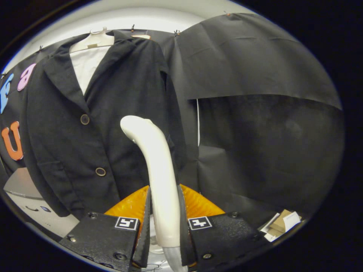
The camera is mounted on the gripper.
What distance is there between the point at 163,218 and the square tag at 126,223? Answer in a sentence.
They're about 1.7 in apart.
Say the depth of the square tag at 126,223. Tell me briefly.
Roughly 2.1 in from the viewpoint.
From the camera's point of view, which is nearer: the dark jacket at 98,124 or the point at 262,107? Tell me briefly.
Should be the dark jacket at 98,124.
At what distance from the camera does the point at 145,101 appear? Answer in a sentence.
I'd estimate 9.9 in.
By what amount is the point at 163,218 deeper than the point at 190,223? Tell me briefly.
Estimated 0.9 in.
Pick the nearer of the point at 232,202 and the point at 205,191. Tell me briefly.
The point at 232,202.
